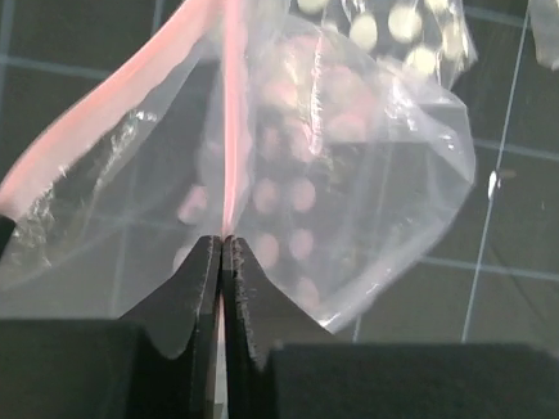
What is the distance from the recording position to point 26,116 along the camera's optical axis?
0.359 meters

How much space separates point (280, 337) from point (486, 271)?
439mm

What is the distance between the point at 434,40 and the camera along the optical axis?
1.385ft

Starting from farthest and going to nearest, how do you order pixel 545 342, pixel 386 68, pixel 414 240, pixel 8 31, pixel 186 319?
pixel 545 342
pixel 414 240
pixel 386 68
pixel 8 31
pixel 186 319

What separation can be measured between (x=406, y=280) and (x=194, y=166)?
0.692 ft

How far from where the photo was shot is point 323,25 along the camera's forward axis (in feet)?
1.286

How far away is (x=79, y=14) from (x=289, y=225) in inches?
9.14

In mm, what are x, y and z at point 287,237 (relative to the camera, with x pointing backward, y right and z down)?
(-418, 5, 22)

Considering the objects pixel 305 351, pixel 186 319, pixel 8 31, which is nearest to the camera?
pixel 305 351

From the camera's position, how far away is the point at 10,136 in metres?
0.358

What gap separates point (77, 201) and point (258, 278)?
31.0 centimetres

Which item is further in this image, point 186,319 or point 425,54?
point 425,54

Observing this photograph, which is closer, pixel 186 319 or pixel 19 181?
pixel 186 319

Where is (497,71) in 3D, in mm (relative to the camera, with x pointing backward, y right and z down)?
(-450, 189, -121)

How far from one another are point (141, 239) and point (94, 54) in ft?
0.485

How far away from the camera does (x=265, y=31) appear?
384 mm

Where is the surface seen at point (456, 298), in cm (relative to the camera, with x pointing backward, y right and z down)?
(-47.1, 15.7, 7.9)

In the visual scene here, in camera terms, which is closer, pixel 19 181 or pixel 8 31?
pixel 19 181

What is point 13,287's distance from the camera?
1.227 feet

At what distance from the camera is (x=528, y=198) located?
0.475 m

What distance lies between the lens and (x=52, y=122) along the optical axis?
364mm

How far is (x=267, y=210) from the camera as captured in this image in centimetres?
41.0

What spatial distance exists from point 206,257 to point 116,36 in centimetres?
30.6
